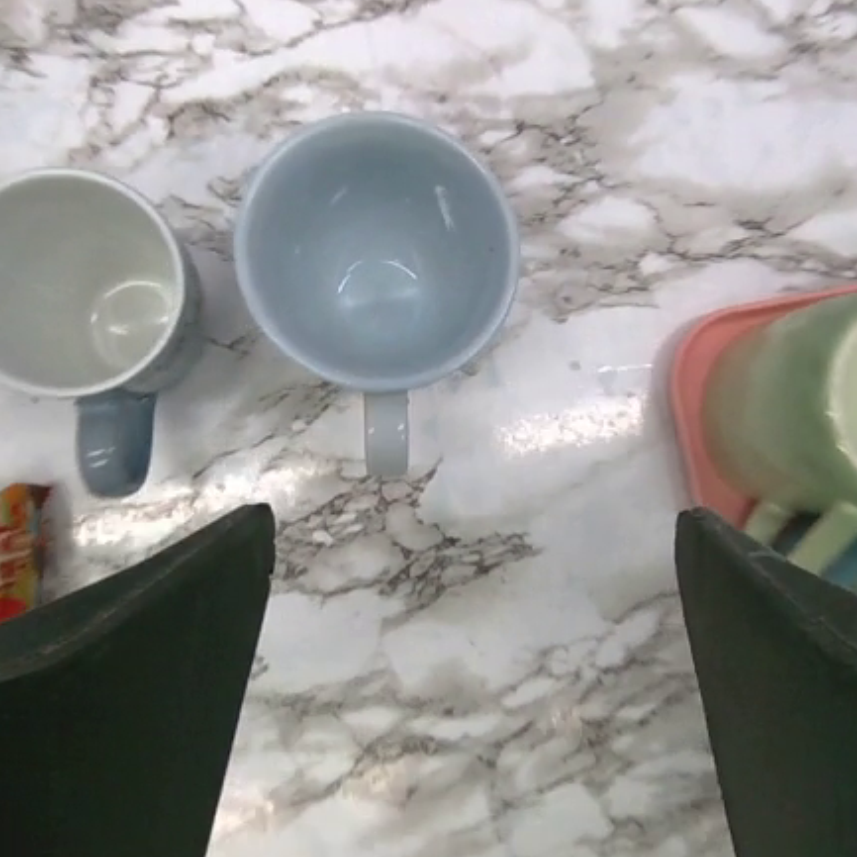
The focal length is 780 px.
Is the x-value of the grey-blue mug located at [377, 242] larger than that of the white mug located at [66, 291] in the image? Yes
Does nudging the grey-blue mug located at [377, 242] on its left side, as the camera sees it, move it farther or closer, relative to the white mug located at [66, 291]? Farther
